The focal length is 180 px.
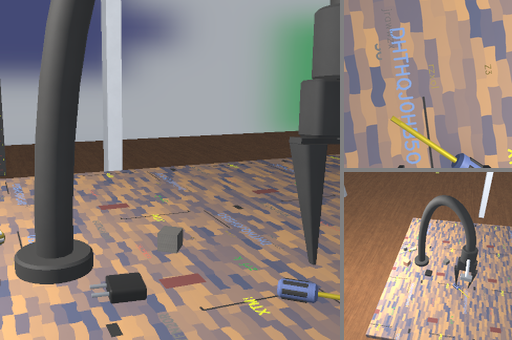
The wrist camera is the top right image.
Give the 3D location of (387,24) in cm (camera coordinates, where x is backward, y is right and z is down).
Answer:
(-18.3, -4.1, -6.0)

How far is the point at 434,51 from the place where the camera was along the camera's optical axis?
7.26 inches

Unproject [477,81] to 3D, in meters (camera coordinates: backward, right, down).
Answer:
(-0.185, 0.050, -0.002)

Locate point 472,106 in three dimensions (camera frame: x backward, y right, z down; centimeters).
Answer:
(-18.5, 4.5, 2.2)

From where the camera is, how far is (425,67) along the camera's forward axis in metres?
0.184

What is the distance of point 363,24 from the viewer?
0.599 feet

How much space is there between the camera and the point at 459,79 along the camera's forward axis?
0.607 ft

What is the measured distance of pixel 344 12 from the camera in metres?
0.182

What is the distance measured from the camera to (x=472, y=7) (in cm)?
18.5

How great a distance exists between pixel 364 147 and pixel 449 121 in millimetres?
90

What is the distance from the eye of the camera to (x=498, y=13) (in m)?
0.186

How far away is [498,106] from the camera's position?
0.186 meters

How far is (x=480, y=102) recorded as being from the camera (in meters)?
0.186
